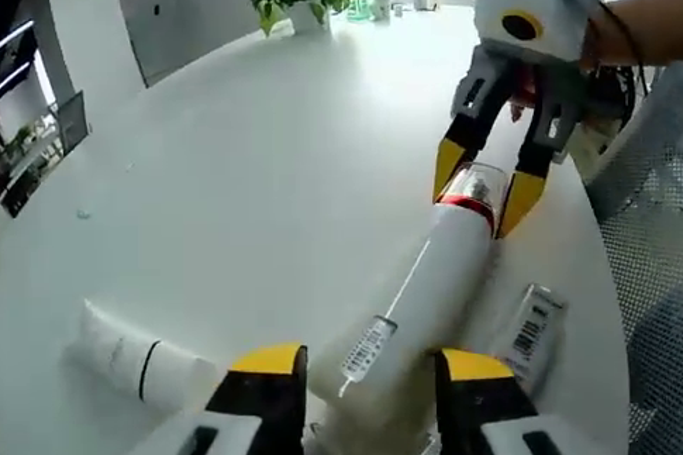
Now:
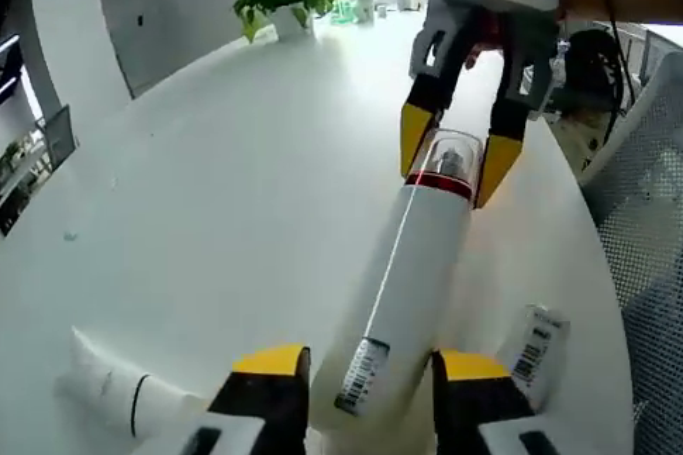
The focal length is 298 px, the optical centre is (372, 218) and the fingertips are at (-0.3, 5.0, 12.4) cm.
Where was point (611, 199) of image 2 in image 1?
[615, 198]
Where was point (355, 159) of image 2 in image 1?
[371, 159]
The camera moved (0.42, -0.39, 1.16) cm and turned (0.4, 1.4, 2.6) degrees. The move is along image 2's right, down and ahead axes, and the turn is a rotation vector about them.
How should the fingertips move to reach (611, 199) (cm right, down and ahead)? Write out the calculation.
Same point in image 1: (615, 198)
Lens distortion: too large to triangulate
Depth by eye ≈ 18.1 cm
Right of the camera ≈ 19.2 cm
Down from the camera ≈ -1.5 cm
From the fingertips = (right, down, depth) - fingertips = (19.2, -1.5, 18.1) - (-0.3, 5.0, 12.4) = (19.5, -6.5, 5.7) cm
Between the fingers? no
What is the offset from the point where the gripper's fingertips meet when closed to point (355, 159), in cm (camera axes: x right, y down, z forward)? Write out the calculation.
Same point in image 1: (371, 159)
Lens distortion: small
Corrected for the turn = (371, 159) rotated by (-0.4, -1.4, -2.6) degrees = (361, 161)
Shift in x = 361 - 355 = 6 px, too small to triangulate
Depth by eye ≈ 27.2 cm
Right of the camera = (x - centre x) · depth / focal length = (355 - 372) · 27.2 / 298 = -1.6 cm
Down from the camera = (y - centre y) · depth / focal length = (159 - 218) · 27.2 / 298 = -5.4 cm
From the fingertips = (right, down, depth) - fingertips = (-1.6, -5.4, 27.2) - (-0.3, 5.0, 12.4) = (-1.3, -10.4, 14.8) cm
Between the fingers? no
